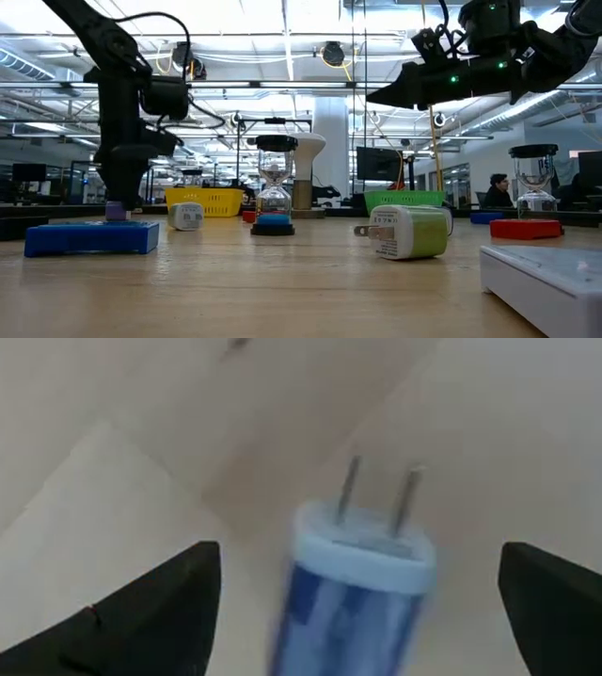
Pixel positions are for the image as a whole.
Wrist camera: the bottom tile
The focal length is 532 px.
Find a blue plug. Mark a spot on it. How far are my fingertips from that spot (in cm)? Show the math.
Where the fingertips would meet: pixel (359, 561), depth ≈ 11.0 cm
Blue plug: pixel (352, 608), depth ≈ 9.9 cm
Ahead = object depth - fingertip depth = 9.9 - 11.0 = -1.1 cm
Right of the fingertips ≈ -0.2 cm
Down from the fingertips ≈ 0.7 cm
Distance = √(ahead² + right² + down²) = √((-1.1)² + (-0.2)² + 0.7²) = 1.3 cm
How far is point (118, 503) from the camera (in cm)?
12.8
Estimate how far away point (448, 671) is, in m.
0.13
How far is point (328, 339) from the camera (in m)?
0.12
